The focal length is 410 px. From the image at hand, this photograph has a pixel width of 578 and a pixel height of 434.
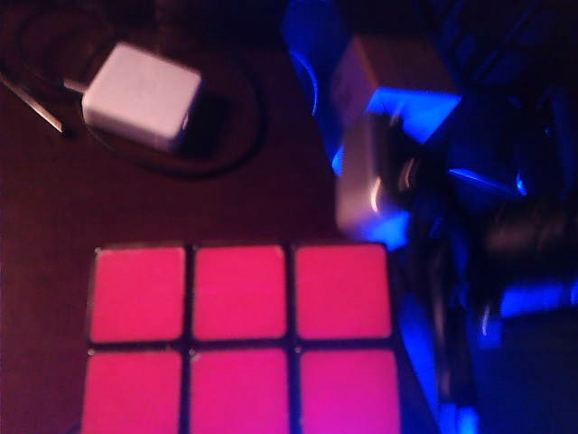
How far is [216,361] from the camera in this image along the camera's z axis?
0.229ft

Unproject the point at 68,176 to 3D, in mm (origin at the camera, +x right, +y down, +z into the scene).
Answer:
(-174, -31, 314)

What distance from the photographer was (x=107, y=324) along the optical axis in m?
0.073

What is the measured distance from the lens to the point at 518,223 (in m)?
0.203

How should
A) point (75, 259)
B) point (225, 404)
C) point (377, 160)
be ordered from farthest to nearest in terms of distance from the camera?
point (75, 259)
point (377, 160)
point (225, 404)

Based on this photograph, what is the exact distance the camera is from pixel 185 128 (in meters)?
0.342

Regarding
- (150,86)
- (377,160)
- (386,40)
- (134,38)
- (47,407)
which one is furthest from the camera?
(386,40)

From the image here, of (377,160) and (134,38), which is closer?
(377,160)

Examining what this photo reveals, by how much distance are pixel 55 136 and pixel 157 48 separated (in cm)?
13.7

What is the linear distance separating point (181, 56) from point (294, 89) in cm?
11.8

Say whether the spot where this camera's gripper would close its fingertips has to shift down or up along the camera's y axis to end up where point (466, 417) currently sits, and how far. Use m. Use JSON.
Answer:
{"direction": "down", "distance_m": 0.048}

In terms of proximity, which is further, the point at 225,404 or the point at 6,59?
the point at 6,59

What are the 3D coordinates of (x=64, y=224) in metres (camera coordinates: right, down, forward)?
(-0.167, 0.005, 0.296)

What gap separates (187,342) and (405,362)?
0.293 meters

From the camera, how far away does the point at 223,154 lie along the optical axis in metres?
0.367

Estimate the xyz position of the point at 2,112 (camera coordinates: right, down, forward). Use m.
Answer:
(-0.230, -0.083, 0.321)

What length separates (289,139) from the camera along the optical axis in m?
0.400

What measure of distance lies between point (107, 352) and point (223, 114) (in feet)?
1.120

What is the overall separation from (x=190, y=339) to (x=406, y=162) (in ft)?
0.400

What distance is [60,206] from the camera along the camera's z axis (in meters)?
0.301

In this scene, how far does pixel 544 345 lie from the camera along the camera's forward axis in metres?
1.354

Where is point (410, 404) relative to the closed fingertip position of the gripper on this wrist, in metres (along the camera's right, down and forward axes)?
(0.096, 0.104, 0.219)

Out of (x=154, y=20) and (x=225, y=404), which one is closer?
(x=225, y=404)

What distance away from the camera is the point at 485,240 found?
206 millimetres

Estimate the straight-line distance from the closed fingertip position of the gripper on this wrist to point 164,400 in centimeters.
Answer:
3.0

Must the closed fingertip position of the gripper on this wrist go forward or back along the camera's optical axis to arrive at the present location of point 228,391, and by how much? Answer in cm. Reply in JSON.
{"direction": "back", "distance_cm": 2.6}

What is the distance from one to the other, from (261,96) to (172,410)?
1.248ft
